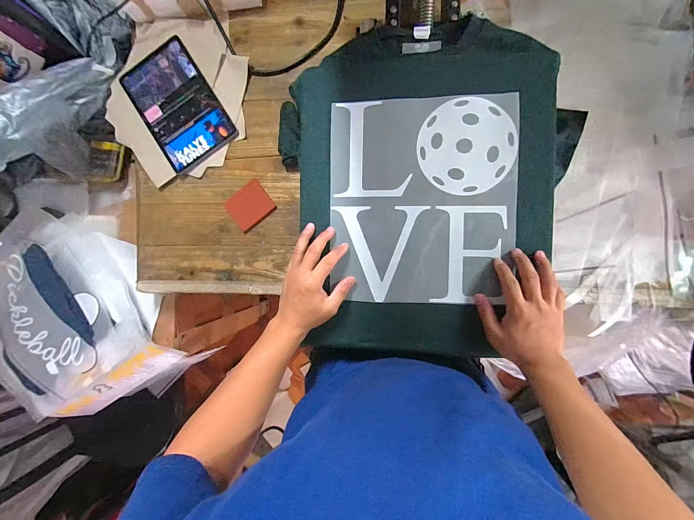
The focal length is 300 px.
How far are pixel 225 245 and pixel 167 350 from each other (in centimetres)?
31.8

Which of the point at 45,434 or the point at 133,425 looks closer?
the point at 45,434

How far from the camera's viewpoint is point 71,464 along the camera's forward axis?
3.287ft

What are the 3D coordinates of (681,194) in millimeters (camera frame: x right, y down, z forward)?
(596, -117, 526)

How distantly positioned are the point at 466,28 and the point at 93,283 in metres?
0.914

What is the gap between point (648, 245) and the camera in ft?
1.777

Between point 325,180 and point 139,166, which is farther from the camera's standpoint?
point 139,166

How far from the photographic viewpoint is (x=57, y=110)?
594mm

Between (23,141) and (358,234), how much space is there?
0.669 meters

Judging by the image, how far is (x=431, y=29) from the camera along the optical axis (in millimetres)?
492

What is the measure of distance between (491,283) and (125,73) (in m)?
0.857

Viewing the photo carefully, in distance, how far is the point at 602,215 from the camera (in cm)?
54.5

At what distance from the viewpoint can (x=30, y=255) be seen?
0.685m

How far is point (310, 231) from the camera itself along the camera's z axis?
0.473 meters

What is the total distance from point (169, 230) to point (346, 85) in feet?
1.576

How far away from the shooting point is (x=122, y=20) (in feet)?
2.140

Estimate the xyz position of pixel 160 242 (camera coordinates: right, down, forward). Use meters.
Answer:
(-0.415, -0.039, 0.659)

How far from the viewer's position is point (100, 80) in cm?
63.8

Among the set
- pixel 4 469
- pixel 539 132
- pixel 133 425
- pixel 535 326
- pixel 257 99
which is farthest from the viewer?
pixel 133 425

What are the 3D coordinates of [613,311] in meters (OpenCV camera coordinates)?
(0.502, 0.097, 0.556)

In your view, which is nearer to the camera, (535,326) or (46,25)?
(535,326)

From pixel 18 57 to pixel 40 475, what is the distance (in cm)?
119.3

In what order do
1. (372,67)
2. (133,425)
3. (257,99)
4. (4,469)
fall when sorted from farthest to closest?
1. (133,425)
2. (4,469)
3. (257,99)
4. (372,67)
